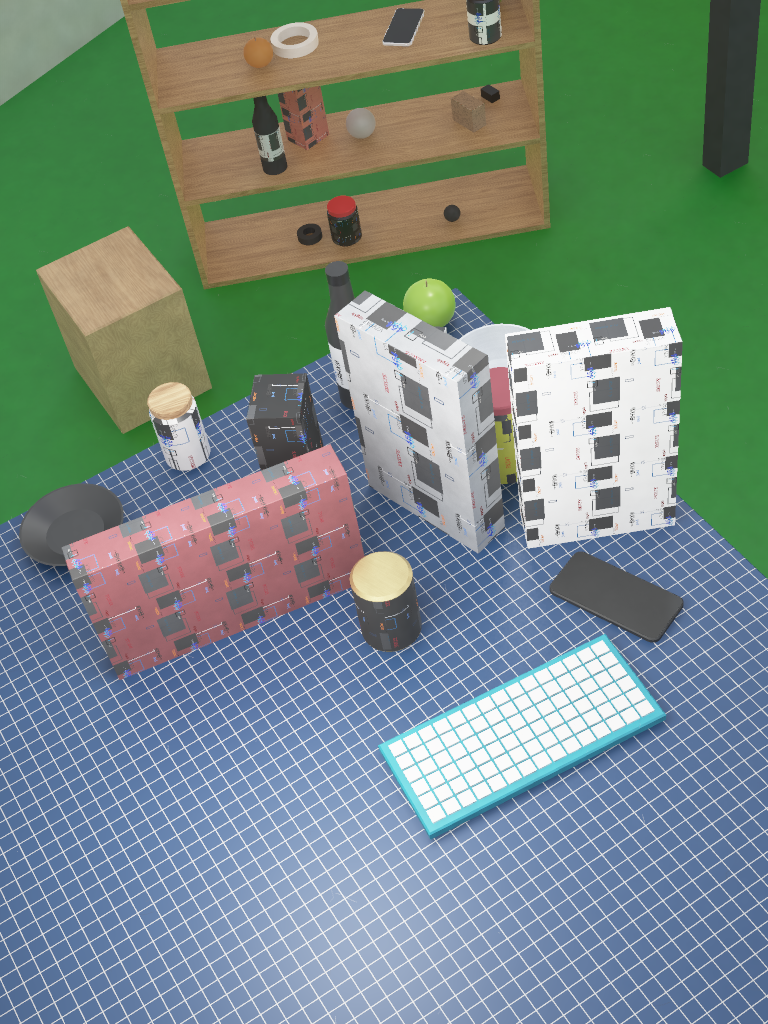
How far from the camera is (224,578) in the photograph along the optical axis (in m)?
1.73

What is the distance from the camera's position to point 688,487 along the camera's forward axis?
121.39 inches

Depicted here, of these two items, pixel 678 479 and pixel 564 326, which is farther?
pixel 678 479

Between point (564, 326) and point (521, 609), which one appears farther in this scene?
point (521, 609)

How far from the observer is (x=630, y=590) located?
176.3 cm

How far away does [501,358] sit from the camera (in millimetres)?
2051

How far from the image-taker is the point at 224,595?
174.7 cm

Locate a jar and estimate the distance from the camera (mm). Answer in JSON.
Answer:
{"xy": [178, 426], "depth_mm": 1923}

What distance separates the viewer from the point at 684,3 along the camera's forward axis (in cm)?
424.7

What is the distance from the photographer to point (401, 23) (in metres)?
3.37

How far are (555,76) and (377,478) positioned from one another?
2538 mm

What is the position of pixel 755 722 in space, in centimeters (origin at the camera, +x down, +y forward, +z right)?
(23.6, 163.6, 41.7)

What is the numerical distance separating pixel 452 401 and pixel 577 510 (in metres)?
0.25

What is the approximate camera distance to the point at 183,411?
1914 millimetres

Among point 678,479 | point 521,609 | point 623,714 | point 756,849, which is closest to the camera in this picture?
point 756,849

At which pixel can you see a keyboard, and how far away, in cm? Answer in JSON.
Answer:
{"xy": [519, 735], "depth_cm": 164.3}

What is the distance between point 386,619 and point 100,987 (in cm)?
51.0

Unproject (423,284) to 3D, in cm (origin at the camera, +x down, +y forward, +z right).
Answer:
(-32.4, 207.5, 5.6)

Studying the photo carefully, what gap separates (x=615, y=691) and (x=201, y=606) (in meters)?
0.50
